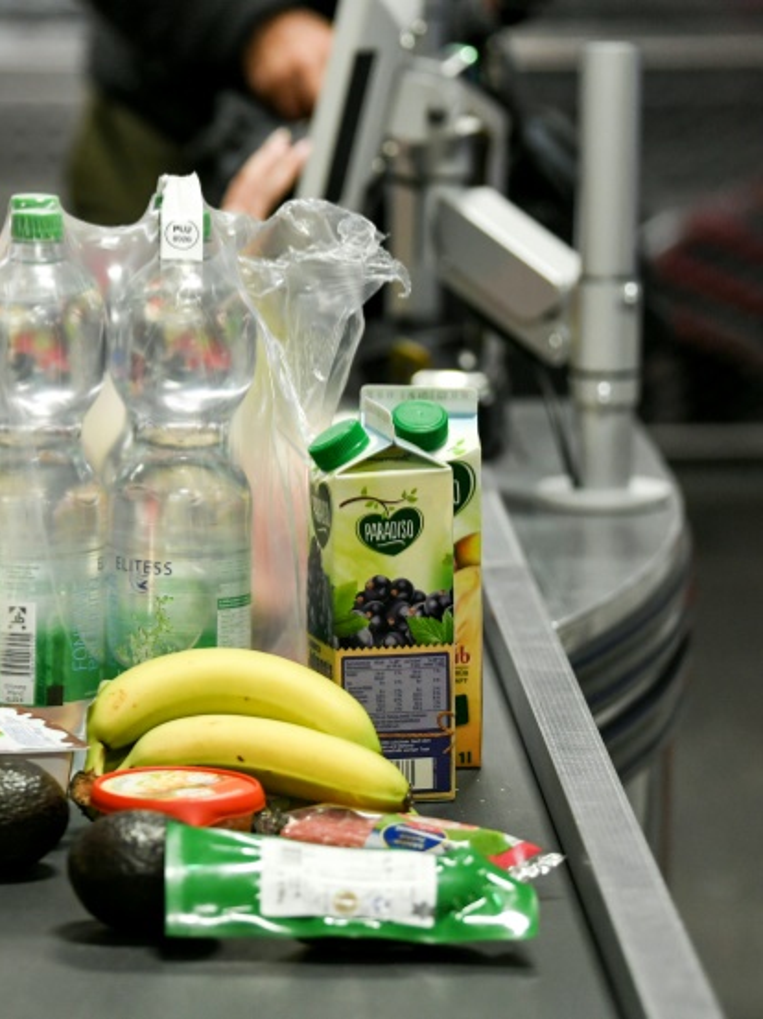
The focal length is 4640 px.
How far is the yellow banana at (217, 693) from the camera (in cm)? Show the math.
Endpoints: (88, 720), (373, 724)
True span: about 16.5 cm
Span in the image = sqrt((373 - 88)^2 + (724 - 720)^2) = 285 px
Depth = focal length * true span / span in the image = 4640 * 16.5 / 285 = 268.6 cm
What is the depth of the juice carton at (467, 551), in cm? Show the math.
Endpoints: (441, 382), (460, 767)
True span: about 22.8 cm
Span in the image = sqrt((460 - 441)^2 + (767 - 382)^2) = 385 px
Depth = focal length * true span / span in the image = 4640 * 22.8 / 385 = 274.8 cm
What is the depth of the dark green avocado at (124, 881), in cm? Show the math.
Endpoints: (127, 810), (127, 934)
True span: about 6.7 cm
Span in the image = 934 - 810 = 124 px
Depth = focal length * true span / span in the image = 4640 * 6.7 / 124 = 250.7 cm
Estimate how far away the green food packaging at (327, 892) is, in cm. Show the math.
Endpoints: (163, 878), (538, 911)
True span: about 20.2 cm
Span in the image = sqrt((538 - 163)^2 + (911 - 878)^2) = 376 px
Depth = focal length * true span / span in the image = 4640 * 20.2 / 376 = 249.3 cm
